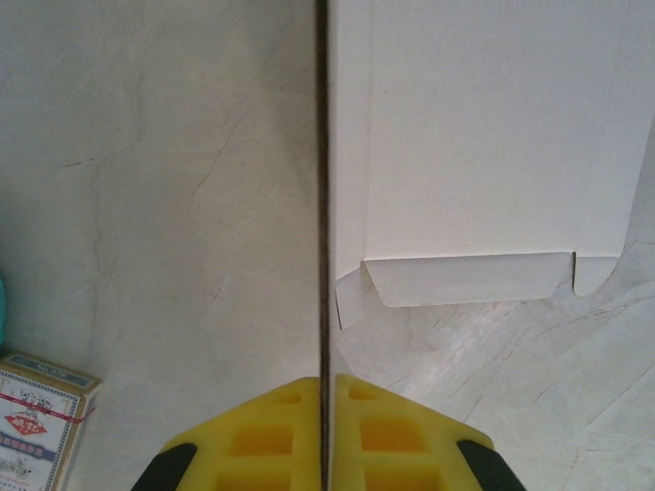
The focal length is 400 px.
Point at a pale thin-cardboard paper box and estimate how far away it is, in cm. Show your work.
Location: (491, 133)
Edges: (329, 164), (642, 164)
Size in the image = 642 − 329 = 313 px
True size ≈ 18.6 cm
Depth = focal length × true size / size in the image = 400 × 18.6 / 313 = 23.8 cm
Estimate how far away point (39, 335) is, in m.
0.25
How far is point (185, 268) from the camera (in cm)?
24.8
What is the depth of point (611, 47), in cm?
22.0
